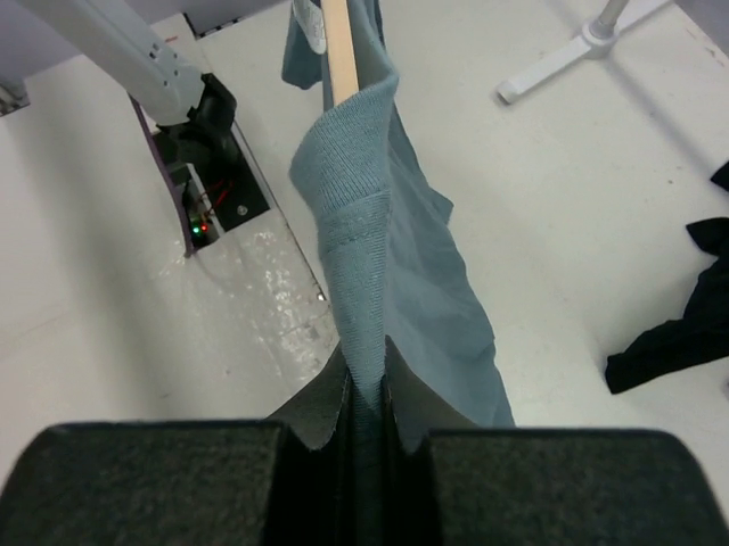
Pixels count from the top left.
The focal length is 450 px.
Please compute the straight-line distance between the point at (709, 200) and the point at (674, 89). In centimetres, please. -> 18.2
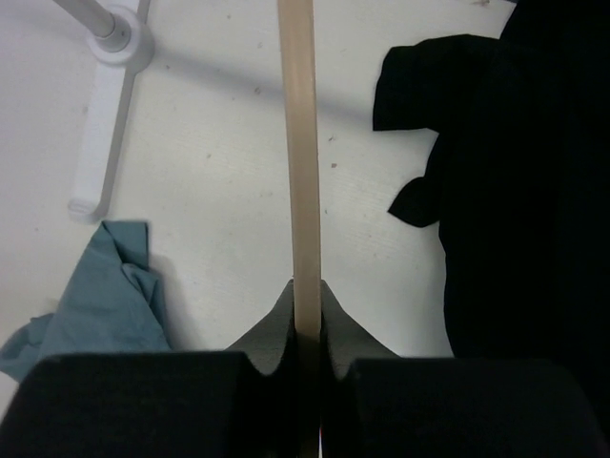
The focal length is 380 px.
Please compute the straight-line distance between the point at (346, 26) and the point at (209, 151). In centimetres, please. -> 18.8
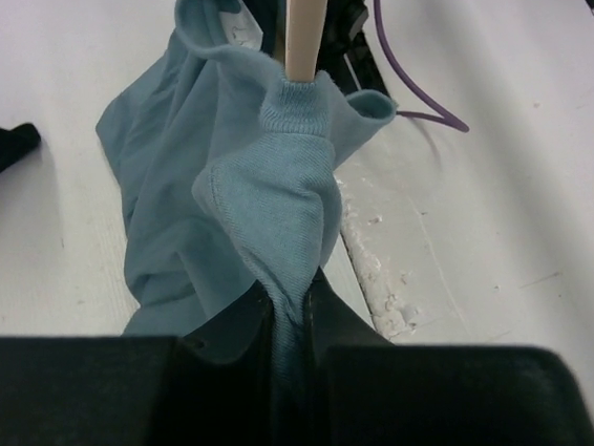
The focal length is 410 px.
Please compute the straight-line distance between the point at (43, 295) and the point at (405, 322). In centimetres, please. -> 35.5
